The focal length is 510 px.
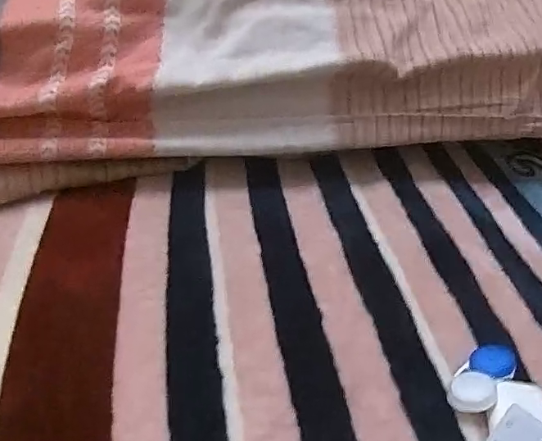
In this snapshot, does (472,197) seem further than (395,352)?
Yes

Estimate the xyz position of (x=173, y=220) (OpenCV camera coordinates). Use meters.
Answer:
(-0.080, -0.003, 0.409)

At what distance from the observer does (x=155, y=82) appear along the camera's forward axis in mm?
411

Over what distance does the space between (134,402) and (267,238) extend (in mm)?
176

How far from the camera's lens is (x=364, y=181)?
493mm

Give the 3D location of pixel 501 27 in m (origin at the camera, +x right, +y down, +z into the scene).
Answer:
(0.221, -0.216, 0.466)

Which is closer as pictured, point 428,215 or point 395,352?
point 395,352

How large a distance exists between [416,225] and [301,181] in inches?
4.57

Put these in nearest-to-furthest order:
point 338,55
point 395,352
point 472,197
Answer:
point 395,352
point 338,55
point 472,197

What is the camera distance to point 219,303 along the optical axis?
33.4cm

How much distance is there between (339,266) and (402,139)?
17.1cm

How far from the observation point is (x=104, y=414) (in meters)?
0.26

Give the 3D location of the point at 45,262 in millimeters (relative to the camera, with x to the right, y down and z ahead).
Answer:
(-172, 21, 354)

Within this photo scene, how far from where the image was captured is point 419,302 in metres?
0.35

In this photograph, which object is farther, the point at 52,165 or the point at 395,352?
the point at 52,165

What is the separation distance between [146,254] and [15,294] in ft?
0.34

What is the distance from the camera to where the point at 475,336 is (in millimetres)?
327

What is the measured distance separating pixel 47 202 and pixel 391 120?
0.32 m

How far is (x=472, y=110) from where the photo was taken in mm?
479

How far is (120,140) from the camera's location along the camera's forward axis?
16.60 inches

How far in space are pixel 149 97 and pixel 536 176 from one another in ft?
1.48

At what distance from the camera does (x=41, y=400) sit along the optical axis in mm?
257

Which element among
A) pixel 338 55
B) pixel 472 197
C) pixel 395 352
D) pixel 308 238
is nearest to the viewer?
pixel 395 352
